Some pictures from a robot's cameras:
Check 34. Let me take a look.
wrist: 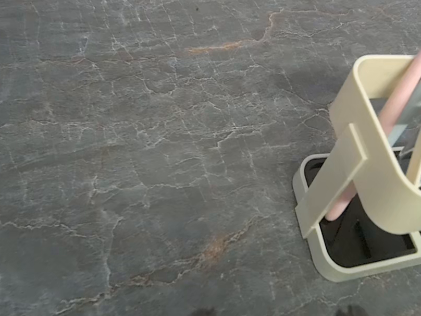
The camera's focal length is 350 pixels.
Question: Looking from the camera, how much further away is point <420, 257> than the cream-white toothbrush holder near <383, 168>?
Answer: 7.3 cm

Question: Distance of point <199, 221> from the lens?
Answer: 24.1 cm

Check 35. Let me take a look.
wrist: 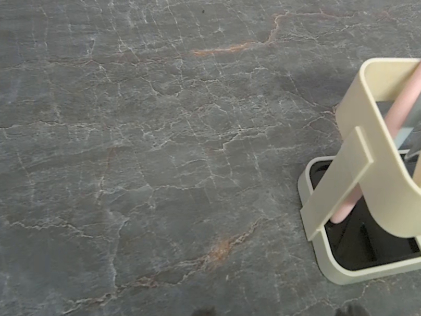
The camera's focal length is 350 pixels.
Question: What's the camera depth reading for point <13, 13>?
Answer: 31.8 cm

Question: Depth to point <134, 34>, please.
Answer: 32.0 cm

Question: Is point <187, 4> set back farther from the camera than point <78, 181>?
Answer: yes

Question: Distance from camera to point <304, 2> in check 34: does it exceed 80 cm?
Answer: no

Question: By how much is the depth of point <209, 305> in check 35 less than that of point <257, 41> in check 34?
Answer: 11.3 cm

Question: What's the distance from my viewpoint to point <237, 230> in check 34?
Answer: 23.9 cm

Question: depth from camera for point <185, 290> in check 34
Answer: 22.0 cm

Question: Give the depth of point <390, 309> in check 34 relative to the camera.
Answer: 22.0 cm

